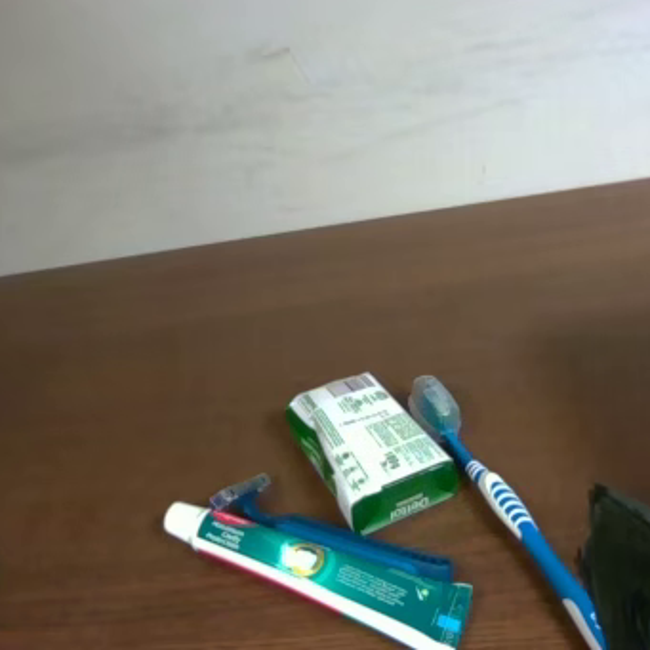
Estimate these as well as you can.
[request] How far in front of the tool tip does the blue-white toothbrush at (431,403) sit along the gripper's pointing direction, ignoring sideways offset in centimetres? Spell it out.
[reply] twenty-one centimetres
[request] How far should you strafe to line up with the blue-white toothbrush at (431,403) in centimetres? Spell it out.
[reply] eight centimetres right
